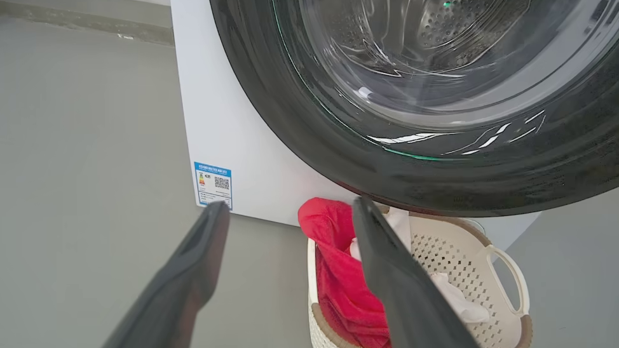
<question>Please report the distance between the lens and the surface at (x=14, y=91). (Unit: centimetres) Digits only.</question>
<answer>74.6</answer>
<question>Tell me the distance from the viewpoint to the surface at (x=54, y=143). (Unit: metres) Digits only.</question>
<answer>0.649</answer>
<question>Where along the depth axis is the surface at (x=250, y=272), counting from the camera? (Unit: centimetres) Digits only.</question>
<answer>52.3</answer>
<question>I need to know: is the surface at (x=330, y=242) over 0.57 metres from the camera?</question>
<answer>no</answer>
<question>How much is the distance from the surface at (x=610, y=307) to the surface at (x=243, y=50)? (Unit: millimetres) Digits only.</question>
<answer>780</answer>
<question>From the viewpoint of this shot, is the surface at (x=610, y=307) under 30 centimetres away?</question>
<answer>no</answer>
